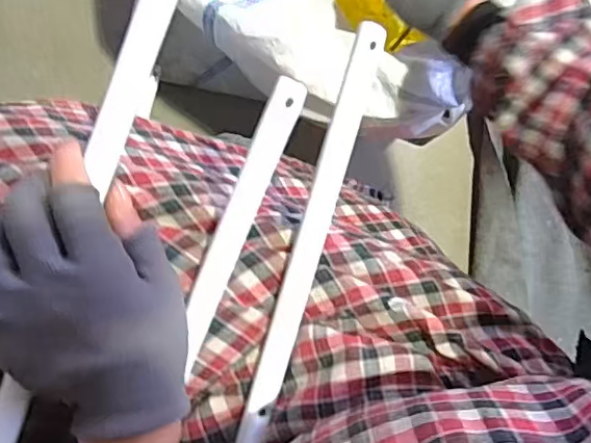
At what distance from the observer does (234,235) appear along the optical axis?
1.070 ft

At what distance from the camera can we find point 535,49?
0.38m

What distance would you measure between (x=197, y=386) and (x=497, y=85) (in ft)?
0.90

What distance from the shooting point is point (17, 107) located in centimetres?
38.2

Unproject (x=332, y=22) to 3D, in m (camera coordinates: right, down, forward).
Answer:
(0.034, -0.180, 0.551)

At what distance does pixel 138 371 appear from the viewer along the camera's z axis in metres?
0.29

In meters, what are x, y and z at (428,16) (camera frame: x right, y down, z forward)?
(0.099, -0.152, 0.449)

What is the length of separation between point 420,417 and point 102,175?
19.1 centimetres

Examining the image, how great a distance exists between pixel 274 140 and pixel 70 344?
0.14 m

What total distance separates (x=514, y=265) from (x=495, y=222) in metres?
0.06

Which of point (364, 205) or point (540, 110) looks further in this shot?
point (364, 205)

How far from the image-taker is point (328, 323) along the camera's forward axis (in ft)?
1.16

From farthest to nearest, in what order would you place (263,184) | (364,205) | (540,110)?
(364,205)
(540,110)
(263,184)

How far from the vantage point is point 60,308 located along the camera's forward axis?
0.890 feet

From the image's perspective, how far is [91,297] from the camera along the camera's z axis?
273 millimetres

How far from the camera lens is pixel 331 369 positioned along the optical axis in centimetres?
33.6

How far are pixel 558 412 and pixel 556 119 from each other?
20.4 centimetres

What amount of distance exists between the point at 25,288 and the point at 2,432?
0.10 m

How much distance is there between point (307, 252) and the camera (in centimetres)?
34.6

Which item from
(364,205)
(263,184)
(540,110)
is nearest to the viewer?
(263,184)

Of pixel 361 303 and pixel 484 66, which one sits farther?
pixel 484 66

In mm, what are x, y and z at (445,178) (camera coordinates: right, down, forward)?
(199, -55, 785)
